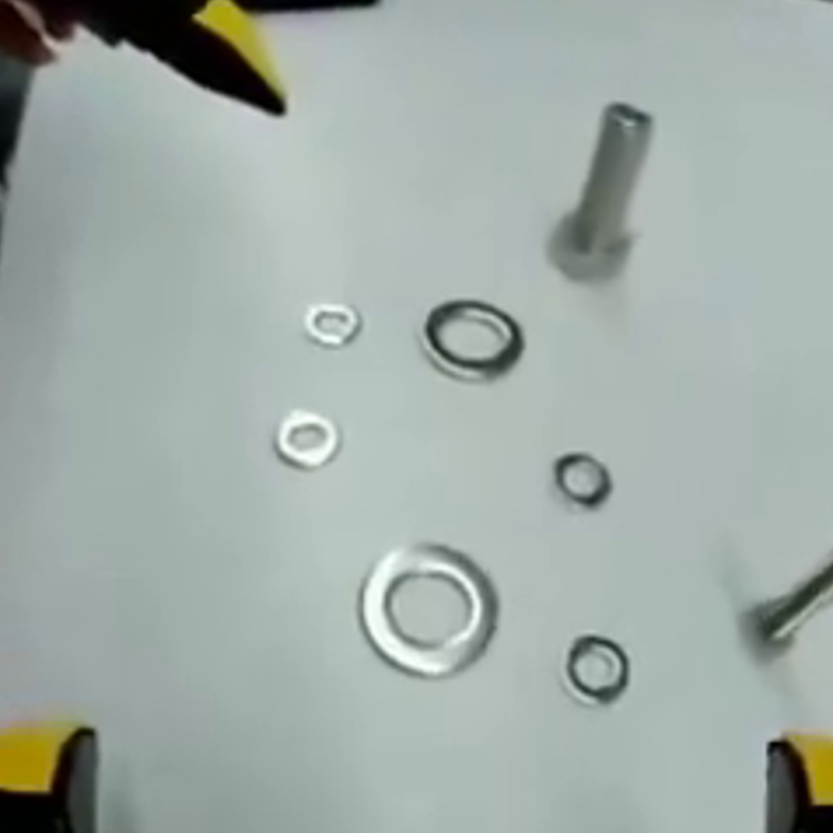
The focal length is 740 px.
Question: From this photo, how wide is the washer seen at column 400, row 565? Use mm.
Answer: 35 mm.

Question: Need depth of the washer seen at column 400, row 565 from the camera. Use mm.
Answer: 199 mm.

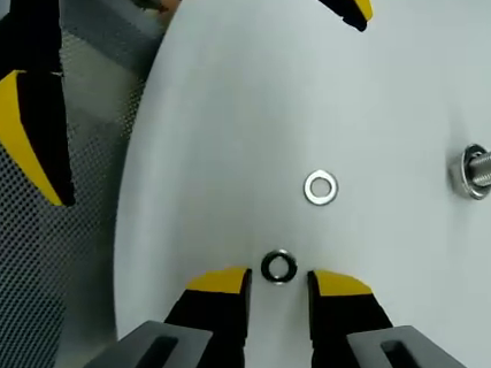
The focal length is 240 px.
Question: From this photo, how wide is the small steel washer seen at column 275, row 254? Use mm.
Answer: 19 mm.

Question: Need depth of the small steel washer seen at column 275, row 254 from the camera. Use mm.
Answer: 125 mm.

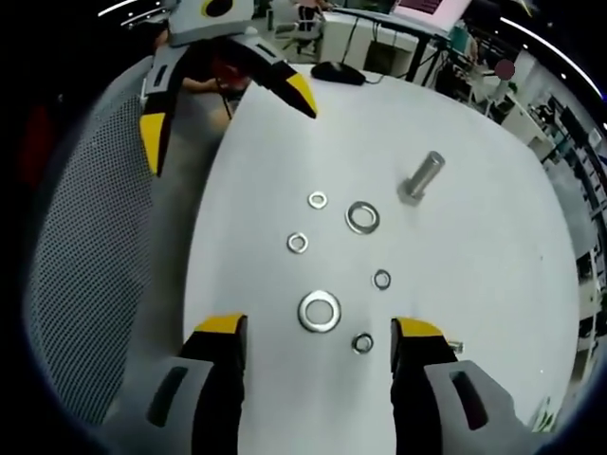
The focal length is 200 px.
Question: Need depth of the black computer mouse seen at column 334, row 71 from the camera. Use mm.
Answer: 301 mm.

